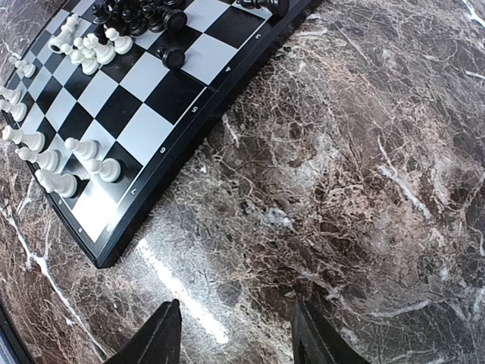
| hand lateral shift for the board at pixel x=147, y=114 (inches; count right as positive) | -2.3 |
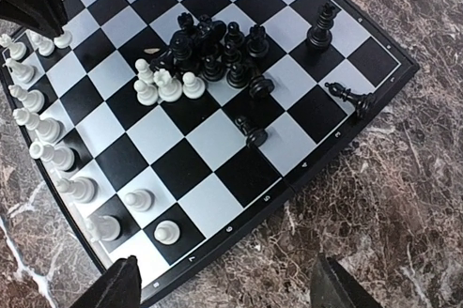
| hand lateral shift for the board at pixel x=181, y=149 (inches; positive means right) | -1.2 |
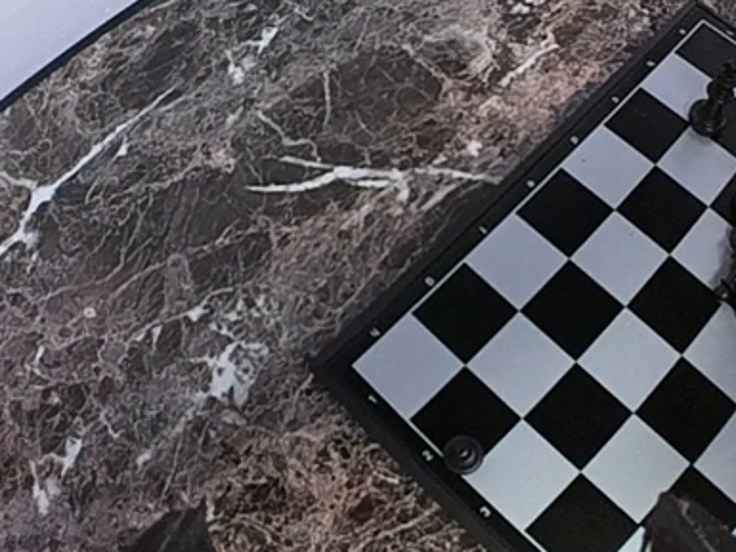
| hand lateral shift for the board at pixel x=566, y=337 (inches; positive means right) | 2.3 |
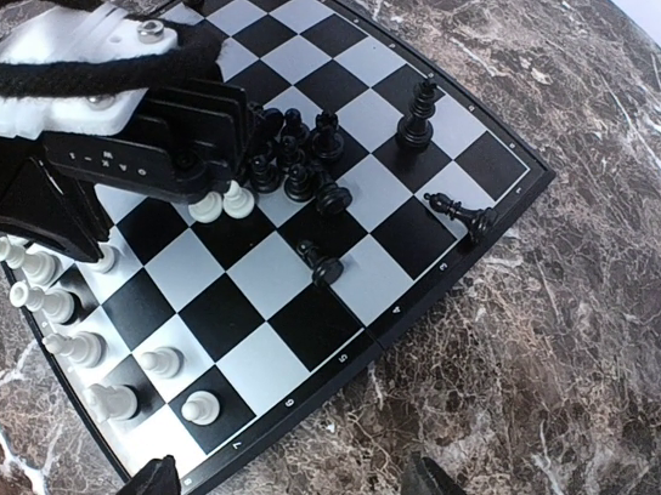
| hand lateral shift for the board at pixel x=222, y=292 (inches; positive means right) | -1.3 |
